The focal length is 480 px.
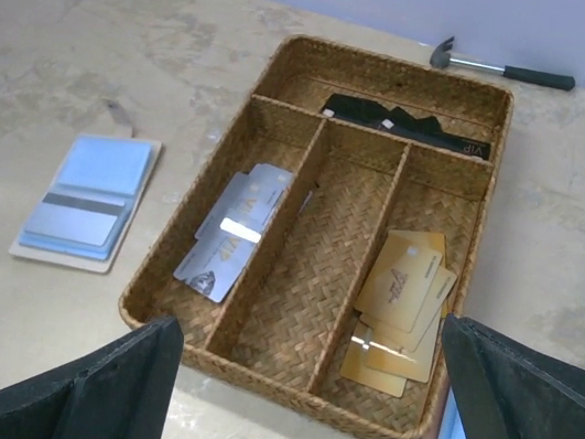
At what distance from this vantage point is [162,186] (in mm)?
514

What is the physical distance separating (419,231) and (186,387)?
0.255m

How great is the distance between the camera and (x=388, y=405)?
381 mm

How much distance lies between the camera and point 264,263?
42.9 cm

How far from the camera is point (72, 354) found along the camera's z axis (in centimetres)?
42.8

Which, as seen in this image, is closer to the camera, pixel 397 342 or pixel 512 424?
pixel 512 424

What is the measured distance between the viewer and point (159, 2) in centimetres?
67.9

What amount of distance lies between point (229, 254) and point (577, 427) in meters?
0.398

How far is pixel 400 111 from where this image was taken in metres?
0.531

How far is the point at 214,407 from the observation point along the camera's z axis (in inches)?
15.53

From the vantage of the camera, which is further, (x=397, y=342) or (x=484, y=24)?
(x=484, y=24)

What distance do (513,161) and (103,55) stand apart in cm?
51.9

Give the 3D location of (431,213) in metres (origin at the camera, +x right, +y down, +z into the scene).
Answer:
(0.138, -0.006, 0.469)

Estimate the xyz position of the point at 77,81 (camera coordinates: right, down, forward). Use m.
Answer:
(-0.266, -0.172, 0.609)

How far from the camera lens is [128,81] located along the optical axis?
1.974ft

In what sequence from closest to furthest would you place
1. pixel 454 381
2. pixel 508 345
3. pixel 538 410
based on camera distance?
pixel 538 410, pixel 508 345, pixel 454 381

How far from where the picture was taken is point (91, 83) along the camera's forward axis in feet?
1.983

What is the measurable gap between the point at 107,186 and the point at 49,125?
13.6 centimetres

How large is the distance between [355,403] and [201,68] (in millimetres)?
434

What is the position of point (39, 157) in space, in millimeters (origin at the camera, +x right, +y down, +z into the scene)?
(-283, -69, 549)

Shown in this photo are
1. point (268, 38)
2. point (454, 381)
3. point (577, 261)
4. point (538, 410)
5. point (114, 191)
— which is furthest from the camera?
point (268, 38)

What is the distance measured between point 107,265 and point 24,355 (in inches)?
4.07

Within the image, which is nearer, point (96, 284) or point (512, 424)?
point (512, 424)
